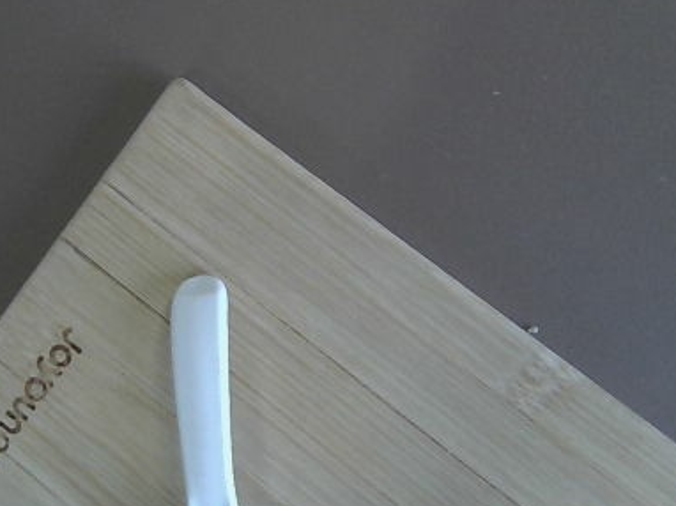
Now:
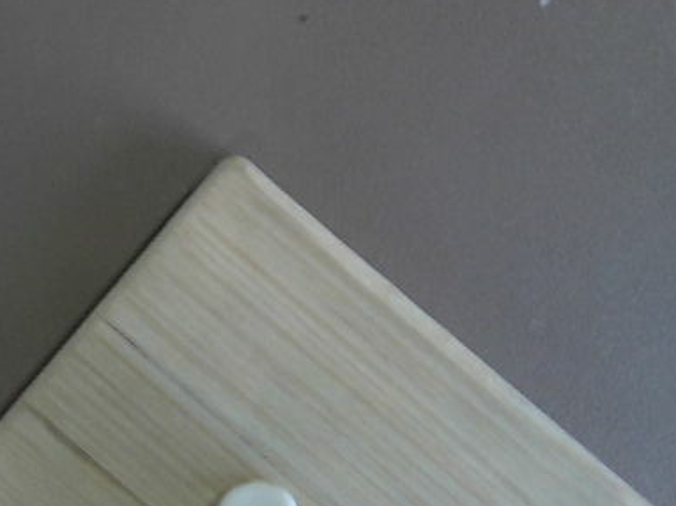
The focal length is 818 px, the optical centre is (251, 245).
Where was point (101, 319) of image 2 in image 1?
[104, 182]
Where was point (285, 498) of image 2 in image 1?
[217, 281]
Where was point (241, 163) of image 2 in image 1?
[182, 81]
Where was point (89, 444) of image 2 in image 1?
[100, 260]
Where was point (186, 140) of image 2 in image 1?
[156, 78]
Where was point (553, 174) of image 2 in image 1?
[388, 79]
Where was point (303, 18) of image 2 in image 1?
out of view
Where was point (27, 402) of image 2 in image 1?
[63, 237]
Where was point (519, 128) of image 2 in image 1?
[364, 52]
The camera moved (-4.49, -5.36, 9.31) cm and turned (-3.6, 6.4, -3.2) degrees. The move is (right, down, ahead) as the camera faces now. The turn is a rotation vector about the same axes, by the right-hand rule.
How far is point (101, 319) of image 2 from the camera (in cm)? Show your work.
In image 1: (104, 182)
Lens distortion: small
With the camera's turn undone = (104, 182) rotated by (3.6, -6.4, 3.2) degrees = (11, 117)
Shift in y = 117 - 319 = -202 px
Pixels from centre = 117 - 245 = -128 px
Depth = (focal length * move down - pixels from centre * move ahead) / shift = (818 * (-5.36) - (-128) * 9.31) / (-202) = (-4384.48 - (-1191.68)) / (-202) = -3192.8 / (-202) = 15.8 cm
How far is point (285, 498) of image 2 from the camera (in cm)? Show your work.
In image 1: (217, 281)
Lens distortion: small
With the camera's turn undone = (217, 281) rotated by (3.6, -6.4, 3.2) degrees = (124, 225)
Shift in y = 225 - 498 = -273 px
Pixels from centre = 225 - 245 = -20 px
Depth = (focal length * move down - pixels from centre * move ahead) / shift = (818 * (-5.36) - (-20) * 9.31) / (-273) = (-4384.48 - (-186.2)) / (-273) = -4198.28 / (-273) = 15.4 cm
